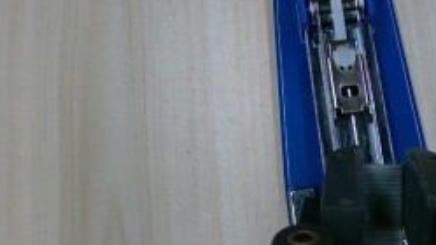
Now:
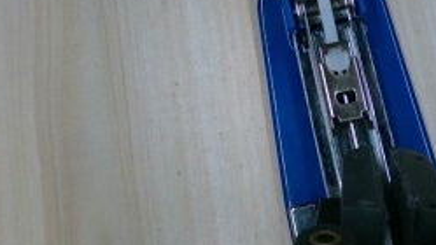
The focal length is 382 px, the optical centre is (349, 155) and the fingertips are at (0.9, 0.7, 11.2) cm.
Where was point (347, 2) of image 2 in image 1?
[357, 4]
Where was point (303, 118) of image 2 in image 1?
[308, 107]
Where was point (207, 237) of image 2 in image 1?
[211, 213]
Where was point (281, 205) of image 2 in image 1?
[281, 188]
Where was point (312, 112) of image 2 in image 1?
[317, 103]
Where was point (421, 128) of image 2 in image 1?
[417, 126]
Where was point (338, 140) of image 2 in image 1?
[339, 130]
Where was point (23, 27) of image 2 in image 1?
[53, 5]
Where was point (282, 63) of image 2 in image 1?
[293, 56]
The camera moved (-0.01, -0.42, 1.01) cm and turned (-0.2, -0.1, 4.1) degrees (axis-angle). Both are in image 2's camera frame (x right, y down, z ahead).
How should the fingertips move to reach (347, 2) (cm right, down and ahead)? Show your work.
In image 1: (357, 4)
Lens distortion: small
Corrected for the turn = (357, 4) rotated by (0.2, 0.1, -4.1) degrees = (347, 2)
Disparity in x = 347 - 347 = 0 px, too small to triangulate
Estimated depth: about 12.2 cm
Right of the camera = (x - centre x) * depth / focal length = (347 - 349) * 12.2 / 382 = -0.1 cm
Down from the camera = (y - centre y) * depth / focal length = (2 - 155) * 12.2 / 382 = -4.9 cm
From the fingertips = (right, down, depth) - fingertips = (-0.1, -4.9, 12.2) - (0.9, 0.7, 11.2) = (-1.0, -5.6, 1.0) cm
Between the fingers? no
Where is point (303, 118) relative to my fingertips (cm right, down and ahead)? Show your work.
In image 1: (308, 107)
Lens distortion: small
Corrected for the turn = (308, 107) rotated by (0.2, 0.1, -4.1) degrees = (305, 109)
Disparity in y = 109 - 118 = -9 px, too small to triangulate
Estimated depth: about 13.4 cm
Right of the camera = (x - centre x) * depth / focal length = (303 - 349) * 13.4 / 382 = -1.6 cm
Down from the camera = (y - centre y) * depth / focal length = (118 - 155) * 13.4 / 382 = -1.3 cm
From the fingertips = (right, down, depth) - fingertips = (-1.6, -1.3, 13.4) - (0.9, 0.7, 11.2) = (-2.5, -2.0, 2.2) cm
Between the fingers? no
